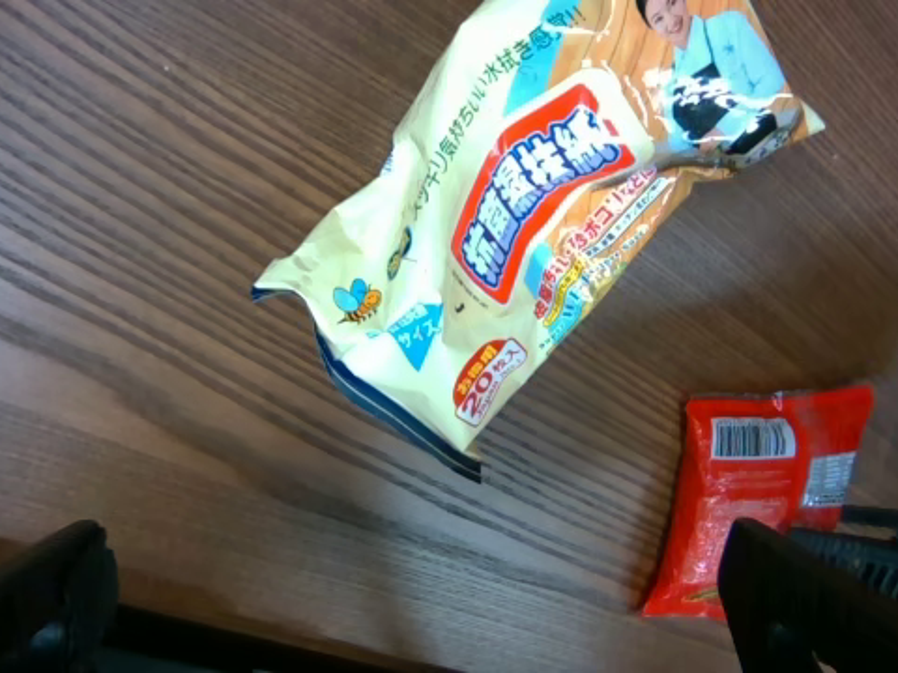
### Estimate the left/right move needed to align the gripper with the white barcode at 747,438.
right 17.5 cm

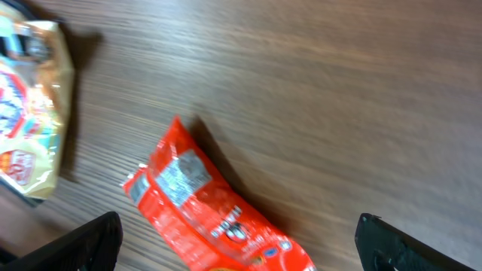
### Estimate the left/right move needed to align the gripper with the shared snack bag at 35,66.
left 19.5 cm

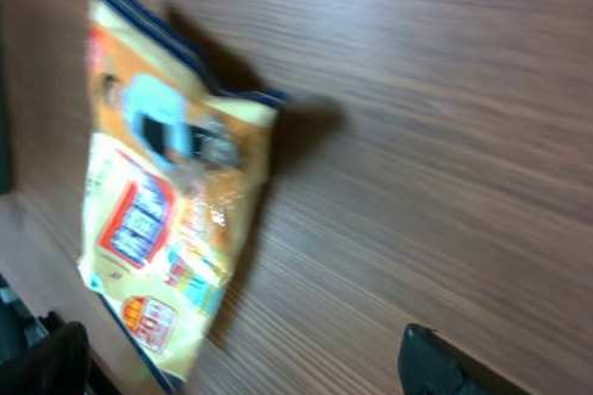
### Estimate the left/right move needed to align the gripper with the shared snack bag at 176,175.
left 3.4 cm

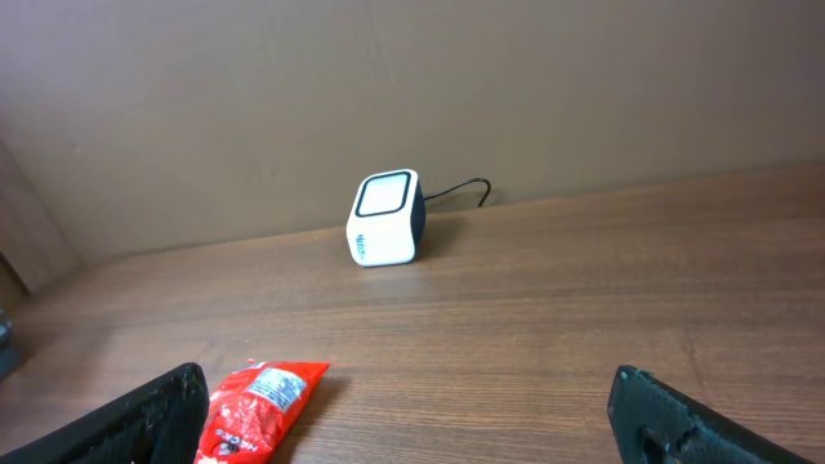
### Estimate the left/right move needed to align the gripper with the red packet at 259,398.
left 11.8 cm

